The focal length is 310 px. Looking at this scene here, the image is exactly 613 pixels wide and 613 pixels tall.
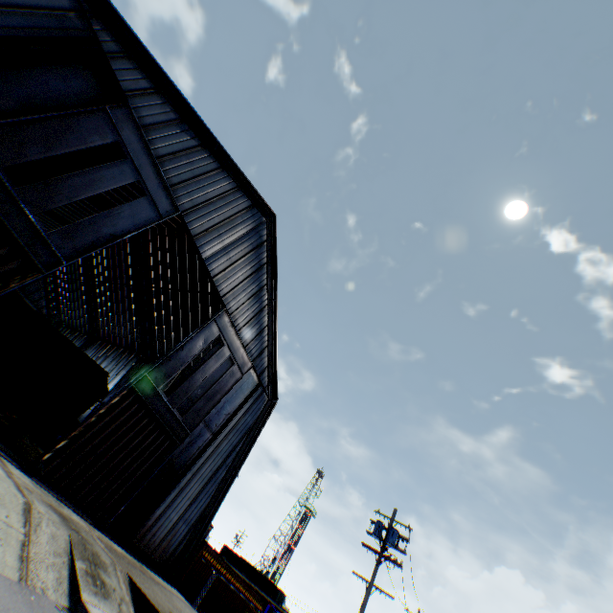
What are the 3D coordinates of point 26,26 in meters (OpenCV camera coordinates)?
(-9.25, -9.25, 10.12)

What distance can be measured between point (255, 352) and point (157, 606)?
12.6m

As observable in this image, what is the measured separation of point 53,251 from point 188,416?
32.5ft

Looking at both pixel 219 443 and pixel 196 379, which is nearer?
pixel 196 379

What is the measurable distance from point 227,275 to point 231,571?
71.5 ft

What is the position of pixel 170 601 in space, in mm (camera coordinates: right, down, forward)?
(-5344, 11531, 12000)

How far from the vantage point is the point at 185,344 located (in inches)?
624

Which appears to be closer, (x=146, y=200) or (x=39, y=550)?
(x=39, y=550)

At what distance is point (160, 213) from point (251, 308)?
7.86m

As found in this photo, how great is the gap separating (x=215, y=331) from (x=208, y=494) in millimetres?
9830

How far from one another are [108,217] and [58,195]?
170 cm

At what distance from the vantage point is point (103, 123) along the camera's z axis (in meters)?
12.0

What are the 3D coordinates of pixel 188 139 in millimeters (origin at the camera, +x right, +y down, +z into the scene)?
(-5843, -8256, 15141)

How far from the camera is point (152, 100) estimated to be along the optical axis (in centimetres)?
1360

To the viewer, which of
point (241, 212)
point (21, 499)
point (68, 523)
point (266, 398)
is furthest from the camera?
point (266, 398)

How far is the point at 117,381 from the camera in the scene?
31.3 m

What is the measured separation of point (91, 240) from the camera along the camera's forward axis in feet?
39.5

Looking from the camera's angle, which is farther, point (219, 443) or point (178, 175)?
point (219, 443)

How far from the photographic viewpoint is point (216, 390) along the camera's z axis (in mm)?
17828

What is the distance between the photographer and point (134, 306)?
108 feet

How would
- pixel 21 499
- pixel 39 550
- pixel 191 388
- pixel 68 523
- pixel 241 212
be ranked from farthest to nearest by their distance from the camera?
1. pixel 241 212
2. pixel 191 388
3. pixel 68 523
4. pixel 21 499
5. pixel 39 550

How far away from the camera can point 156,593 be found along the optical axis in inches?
440

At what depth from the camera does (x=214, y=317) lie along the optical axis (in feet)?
56.1
